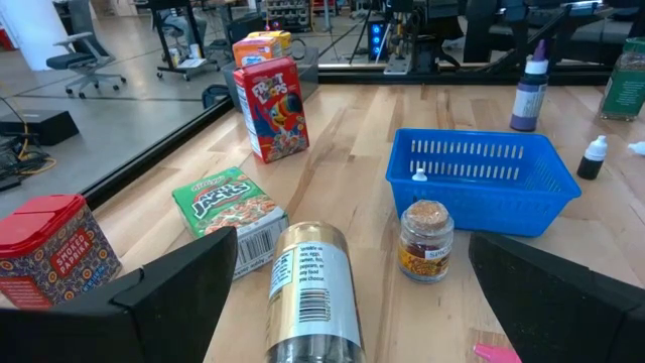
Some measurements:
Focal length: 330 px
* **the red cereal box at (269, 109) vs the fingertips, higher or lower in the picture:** higher
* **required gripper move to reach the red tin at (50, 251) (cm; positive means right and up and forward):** -22.5, -8.1, 12.2
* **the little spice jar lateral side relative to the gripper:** right
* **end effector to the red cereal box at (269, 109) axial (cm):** 39.2
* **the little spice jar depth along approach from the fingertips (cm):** 14.8
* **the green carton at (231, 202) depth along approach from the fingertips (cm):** 22.9
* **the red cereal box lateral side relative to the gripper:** left
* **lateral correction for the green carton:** left
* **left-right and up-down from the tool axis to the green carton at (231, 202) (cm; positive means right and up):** -11.3, -8.4
